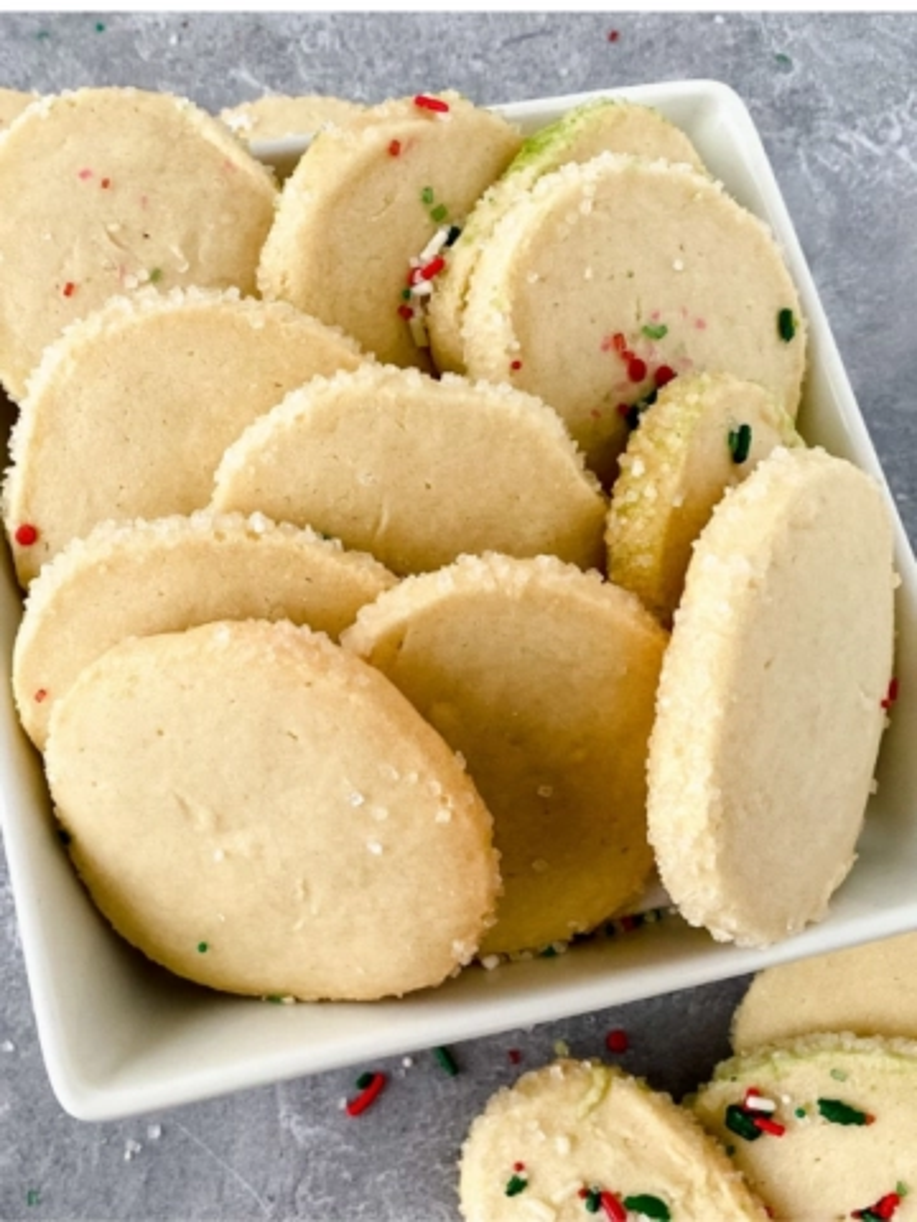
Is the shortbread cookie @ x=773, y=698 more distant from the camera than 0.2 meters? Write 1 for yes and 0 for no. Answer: 1
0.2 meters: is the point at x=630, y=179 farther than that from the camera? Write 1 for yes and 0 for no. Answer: 1
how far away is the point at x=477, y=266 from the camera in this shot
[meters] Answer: 0.28 meters
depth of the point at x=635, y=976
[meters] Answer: 0.27 meters
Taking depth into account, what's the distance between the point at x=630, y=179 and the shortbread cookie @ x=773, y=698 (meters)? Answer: 0.07 meters
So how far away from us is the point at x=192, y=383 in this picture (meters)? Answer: 0.27 meters
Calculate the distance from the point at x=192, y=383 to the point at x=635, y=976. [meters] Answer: 0.09 meters
